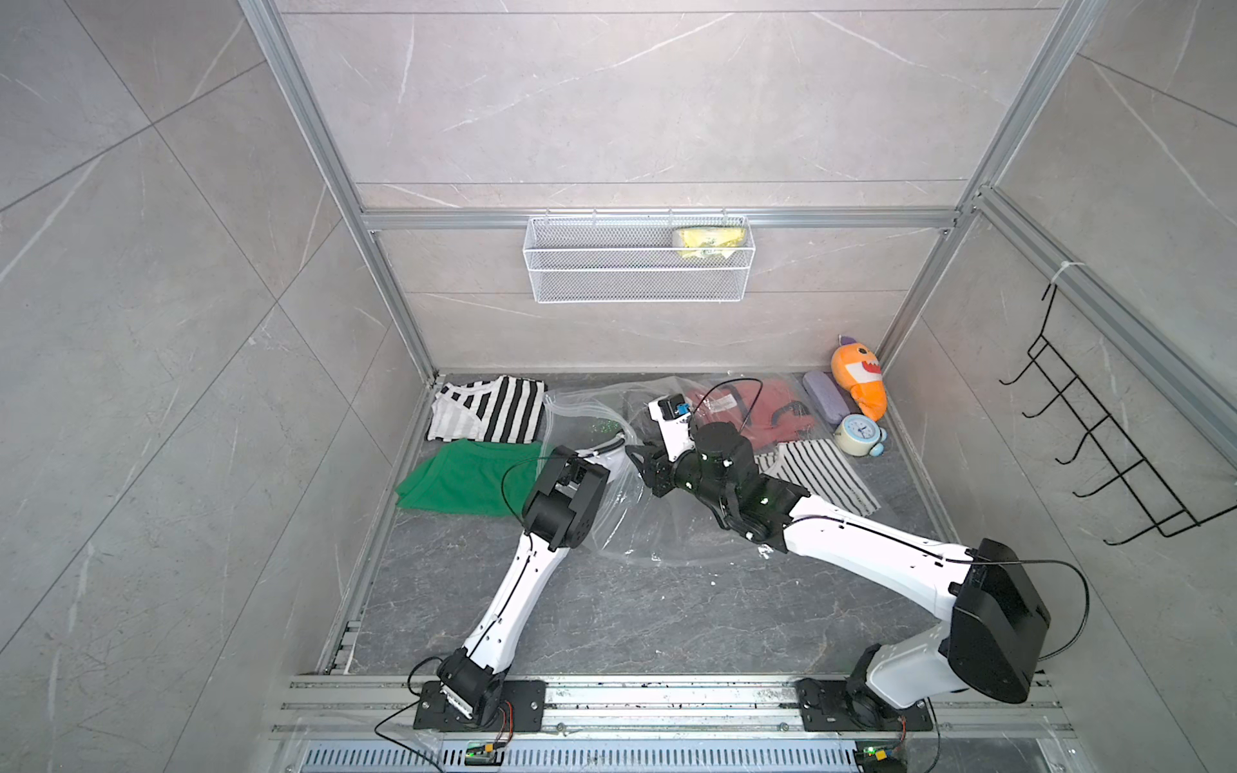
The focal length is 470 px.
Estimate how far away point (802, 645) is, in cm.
81.2
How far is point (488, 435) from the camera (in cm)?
109.3
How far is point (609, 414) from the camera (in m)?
0.786
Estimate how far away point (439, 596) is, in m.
0.865
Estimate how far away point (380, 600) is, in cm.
86.5
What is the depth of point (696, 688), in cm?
77.3
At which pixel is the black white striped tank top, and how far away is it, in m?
(505, 408), 1.143 m
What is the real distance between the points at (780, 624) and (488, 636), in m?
0.502
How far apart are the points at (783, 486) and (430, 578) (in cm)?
67.7
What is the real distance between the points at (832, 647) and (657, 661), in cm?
30.3
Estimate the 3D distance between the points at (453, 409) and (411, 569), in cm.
38.7
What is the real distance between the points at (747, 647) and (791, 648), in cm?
7.5
